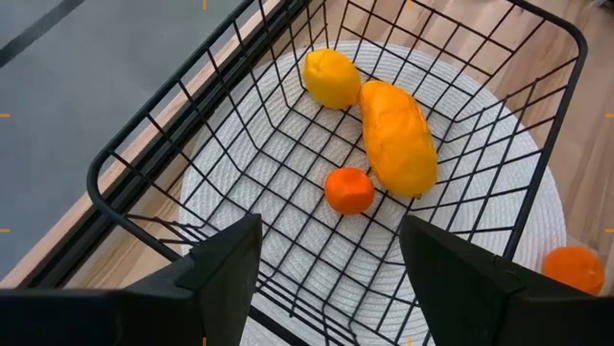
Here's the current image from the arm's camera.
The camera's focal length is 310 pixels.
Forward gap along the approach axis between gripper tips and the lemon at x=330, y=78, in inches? 8.5 inches
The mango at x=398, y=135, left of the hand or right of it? right
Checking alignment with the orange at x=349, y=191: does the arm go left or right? right
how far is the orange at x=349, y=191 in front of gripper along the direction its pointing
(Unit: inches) 5.8 inches
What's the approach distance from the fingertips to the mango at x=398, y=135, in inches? 6.4 inches
